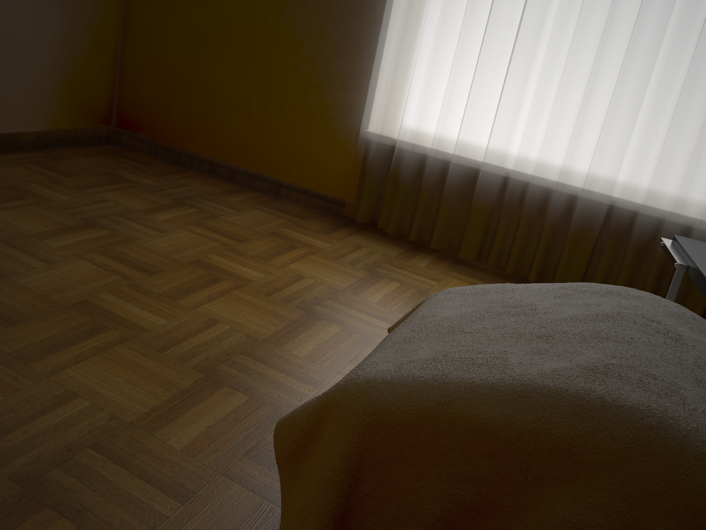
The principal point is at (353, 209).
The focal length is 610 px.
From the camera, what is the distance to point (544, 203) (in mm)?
2629

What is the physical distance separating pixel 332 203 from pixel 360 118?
1.53 ft

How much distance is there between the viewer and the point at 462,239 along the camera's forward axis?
2.79 m

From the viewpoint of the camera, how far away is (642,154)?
2416mm

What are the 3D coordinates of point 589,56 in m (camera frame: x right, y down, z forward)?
(0.95, -0.62, 2.45)

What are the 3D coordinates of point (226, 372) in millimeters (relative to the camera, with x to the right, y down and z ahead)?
(-338, 432, 1625)

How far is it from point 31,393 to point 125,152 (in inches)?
94.8

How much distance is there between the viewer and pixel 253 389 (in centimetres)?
157

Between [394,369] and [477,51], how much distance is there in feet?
6.39

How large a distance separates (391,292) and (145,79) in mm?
2147

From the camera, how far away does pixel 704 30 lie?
7.35 feet

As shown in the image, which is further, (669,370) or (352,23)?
(352,23)

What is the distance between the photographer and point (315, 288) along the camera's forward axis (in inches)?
88.8

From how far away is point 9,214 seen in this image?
2.38 m

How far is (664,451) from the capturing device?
797 millimetres

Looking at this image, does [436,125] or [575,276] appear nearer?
[575,276]

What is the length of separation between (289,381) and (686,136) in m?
1.78

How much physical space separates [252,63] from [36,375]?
84.6 inches

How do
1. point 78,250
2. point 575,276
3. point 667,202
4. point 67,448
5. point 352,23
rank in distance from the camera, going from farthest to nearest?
point 352,23 > point 575,276 > point 667,202 > point 78,250 > point 67,448

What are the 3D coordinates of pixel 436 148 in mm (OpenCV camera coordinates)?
(376, -281, 2757)

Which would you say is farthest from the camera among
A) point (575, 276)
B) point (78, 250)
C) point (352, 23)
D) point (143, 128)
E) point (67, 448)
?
point (143, 128)

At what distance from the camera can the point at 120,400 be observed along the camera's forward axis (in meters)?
1.43

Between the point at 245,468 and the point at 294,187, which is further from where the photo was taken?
the point at 294,187
